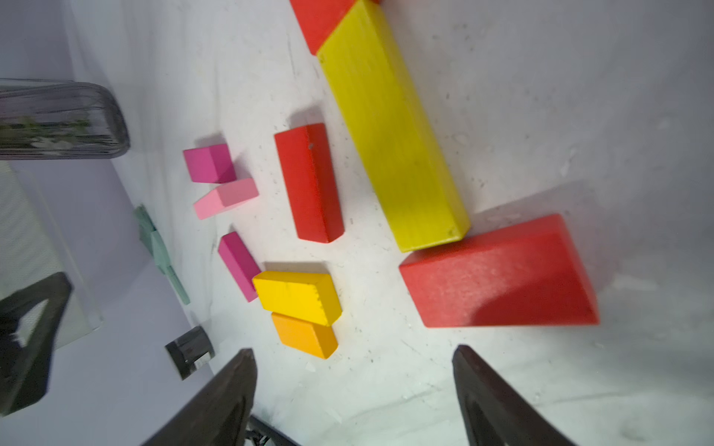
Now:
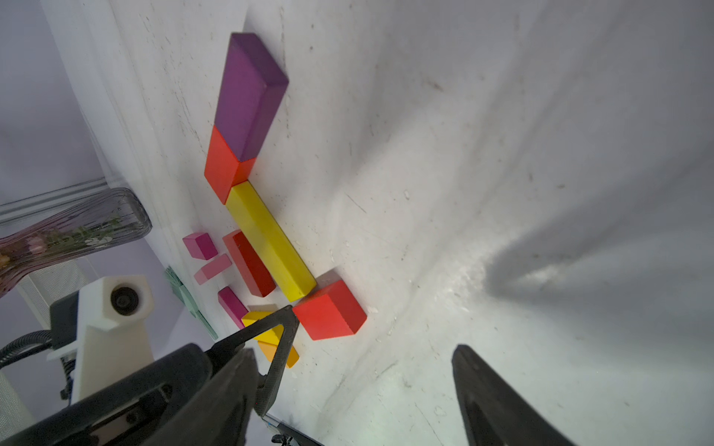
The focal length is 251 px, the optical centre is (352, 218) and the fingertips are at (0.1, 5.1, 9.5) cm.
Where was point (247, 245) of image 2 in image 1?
[323, 147]
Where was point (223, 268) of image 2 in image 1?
[241, 201]
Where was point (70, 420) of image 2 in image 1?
out of view
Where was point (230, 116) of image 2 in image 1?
out of view
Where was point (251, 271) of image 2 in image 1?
[318, 196]
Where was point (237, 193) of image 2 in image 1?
[365, 11]
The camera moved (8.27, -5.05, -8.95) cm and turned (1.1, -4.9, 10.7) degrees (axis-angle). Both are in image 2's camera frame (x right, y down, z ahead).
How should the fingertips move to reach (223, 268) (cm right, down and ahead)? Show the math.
Same point in image 1: (241, 201)
Lens distortion: small, but non-square pixels can throw off triangulation
Depth ≈ 28.9 cm
Right of the camera ≈ -14.8 cm
Down from the camera ≈ 5.4 cm
Offset = (right, down, depth) - fingertips = (-14.8, 5.4, 28.9) - (0.1, 5.1, 9.5) = (-14.9, 0.3, 19.4) cm
Between the fingers? no
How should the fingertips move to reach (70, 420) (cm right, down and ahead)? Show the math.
Same point in image 1: out of view, so can't triangulate
Depth ≈ 9.9 cm
Right of the camera ≈ -11.1 cm
Down from the camera ≈ 7.5 cm
Offset = (right, down, depth) - fingertips = (-11.1, 7.5, 9.9) - (0.1, 5.1, 9.5) = (-11.2, 2.4, 0.4) cm
Between the fingers? no
